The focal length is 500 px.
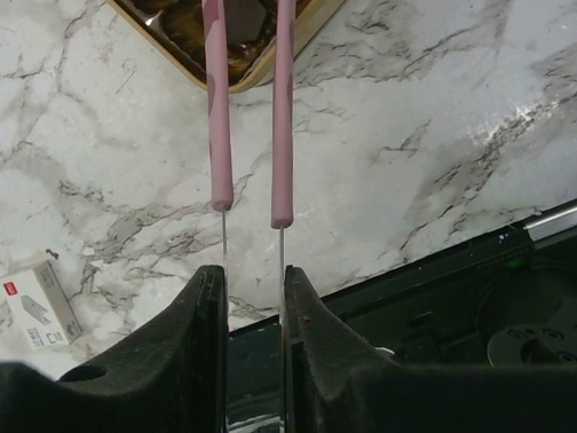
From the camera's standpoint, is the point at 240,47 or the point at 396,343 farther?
the point at 396,343

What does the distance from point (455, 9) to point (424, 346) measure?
17.5cm

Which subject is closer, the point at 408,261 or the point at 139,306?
the point at 408,261

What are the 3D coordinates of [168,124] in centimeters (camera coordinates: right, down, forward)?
(-6.6, -5.1, 27.2)

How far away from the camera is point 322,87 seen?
25.2 centimetres

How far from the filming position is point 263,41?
234 mm

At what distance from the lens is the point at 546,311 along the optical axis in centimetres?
21.4

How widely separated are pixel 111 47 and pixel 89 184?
81 mm

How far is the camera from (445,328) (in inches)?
10.82

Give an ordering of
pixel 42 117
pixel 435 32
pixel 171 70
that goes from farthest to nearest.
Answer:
pixel 42 117 → pixel 171 70 → pixel 435 32

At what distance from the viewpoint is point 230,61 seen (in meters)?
0.236

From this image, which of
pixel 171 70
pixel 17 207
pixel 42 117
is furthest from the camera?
pixel 17 207

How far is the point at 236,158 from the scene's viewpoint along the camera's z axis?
27.1cm

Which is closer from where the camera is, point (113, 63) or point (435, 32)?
point (435, 32)

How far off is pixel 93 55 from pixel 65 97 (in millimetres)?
30

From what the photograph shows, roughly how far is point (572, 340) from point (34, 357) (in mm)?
330

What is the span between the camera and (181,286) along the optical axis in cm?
30.3

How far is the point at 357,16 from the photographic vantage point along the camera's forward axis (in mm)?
239

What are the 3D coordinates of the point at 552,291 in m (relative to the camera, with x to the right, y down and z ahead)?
(0.120, 0.034, 0.228)

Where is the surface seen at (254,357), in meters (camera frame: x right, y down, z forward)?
(-0.021, 0.088, 0.309)

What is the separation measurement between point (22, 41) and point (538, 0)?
26.6cm

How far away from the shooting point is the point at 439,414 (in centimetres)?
3.2

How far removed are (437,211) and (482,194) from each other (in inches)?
0.92
